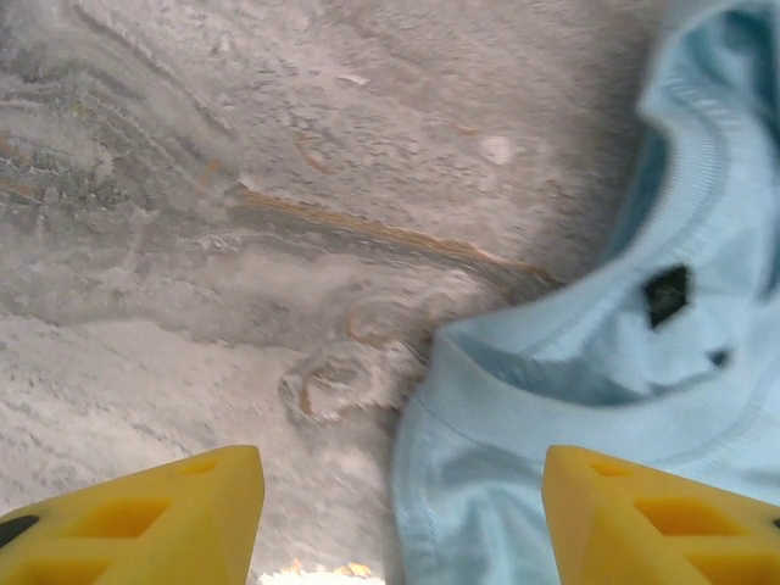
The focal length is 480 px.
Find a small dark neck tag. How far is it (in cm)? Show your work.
Position in the image: (667, 291)
Endpoints: (655, 277), (678, 310)
Size in the image = sqrt((678 - 655)^2 + (310 - 277)^2) = 40 px
Physical size: about 1.2 cm
Depth = focal length * physical size / size in the image = 480 * 1.2 / 40 = 14.4 cm
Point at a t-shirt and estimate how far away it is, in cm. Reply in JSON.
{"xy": [646, 365], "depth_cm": 14.6}
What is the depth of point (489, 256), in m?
0.162
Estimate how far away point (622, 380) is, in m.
0.146
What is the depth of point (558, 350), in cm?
15.2
